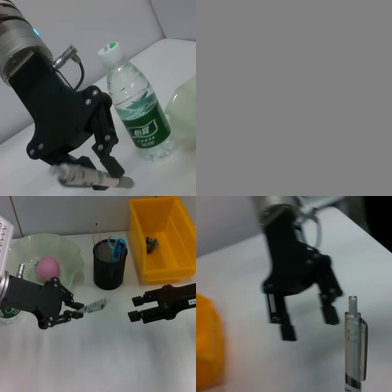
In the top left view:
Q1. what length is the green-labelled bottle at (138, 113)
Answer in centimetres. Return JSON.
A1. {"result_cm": 17.9}

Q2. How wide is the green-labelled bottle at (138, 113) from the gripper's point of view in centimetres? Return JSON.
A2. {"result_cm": 5.9}

